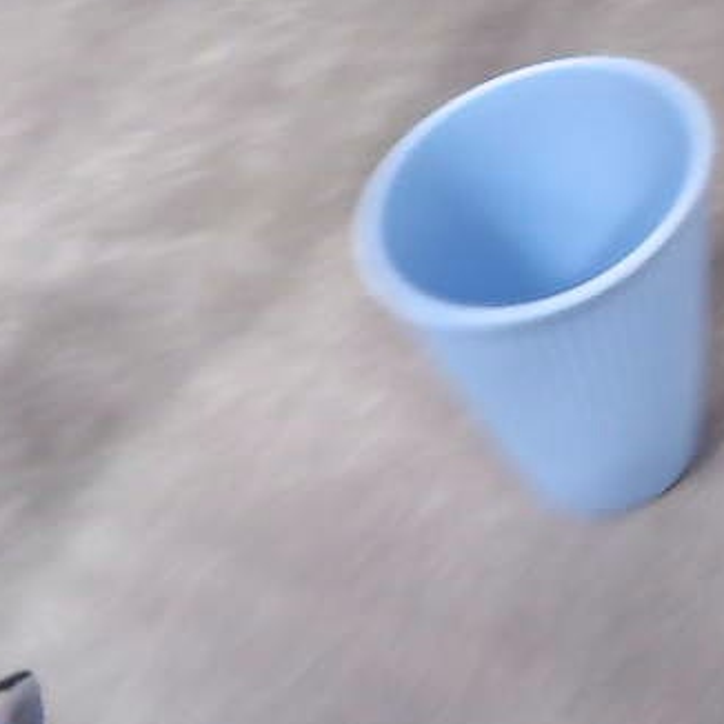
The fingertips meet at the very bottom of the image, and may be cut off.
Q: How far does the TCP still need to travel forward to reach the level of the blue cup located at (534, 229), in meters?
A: 0.178 meters
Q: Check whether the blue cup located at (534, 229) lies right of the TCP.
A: yes
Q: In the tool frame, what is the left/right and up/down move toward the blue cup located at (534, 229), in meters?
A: right by 0.040 meters; up by 0.043 meters
